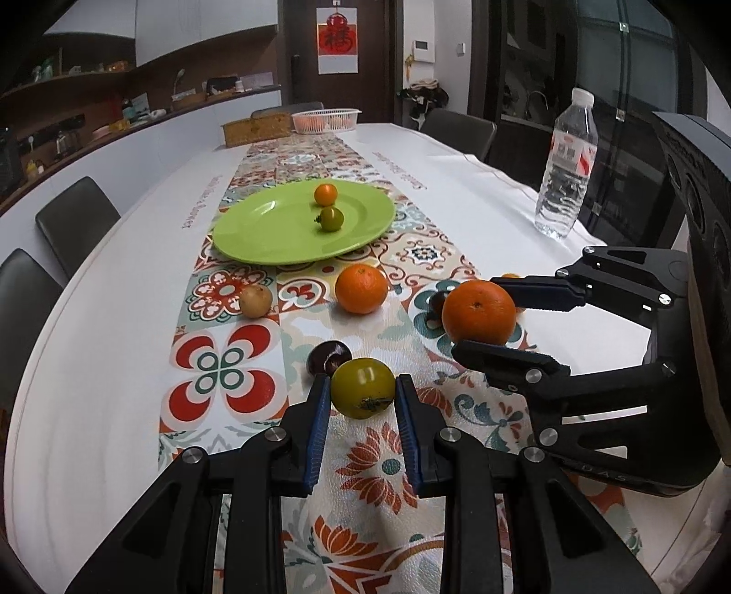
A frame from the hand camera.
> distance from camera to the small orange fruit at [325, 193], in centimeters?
33.8 centimeters
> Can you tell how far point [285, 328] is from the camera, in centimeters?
21.1 centimeters
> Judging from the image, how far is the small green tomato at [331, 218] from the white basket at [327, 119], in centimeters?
77.0 centimeters
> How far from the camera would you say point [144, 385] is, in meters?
0.168 meters
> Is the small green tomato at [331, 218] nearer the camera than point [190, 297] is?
no
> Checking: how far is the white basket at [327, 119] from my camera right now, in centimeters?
80.8 centimeters
